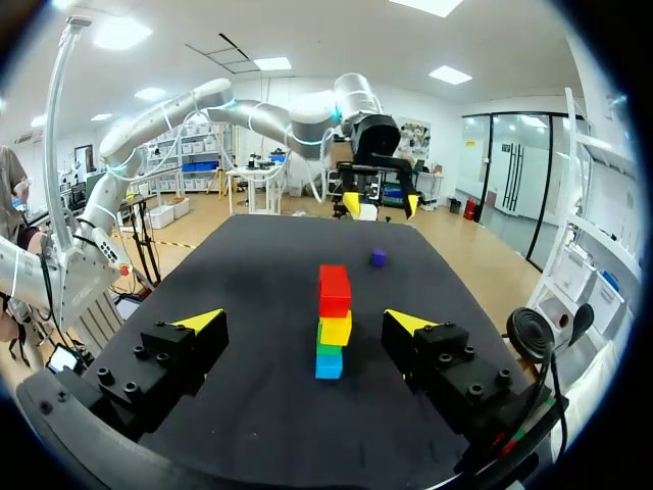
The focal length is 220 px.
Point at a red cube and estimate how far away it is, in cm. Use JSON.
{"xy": [334, 283], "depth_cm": 22.7}
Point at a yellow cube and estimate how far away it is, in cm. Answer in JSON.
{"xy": [337, 329], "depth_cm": 20.8}
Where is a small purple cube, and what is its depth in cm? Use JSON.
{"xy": [380, 255], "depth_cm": 48.3}
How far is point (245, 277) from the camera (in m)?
0.424
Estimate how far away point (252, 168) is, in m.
2.358
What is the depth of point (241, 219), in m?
0.722
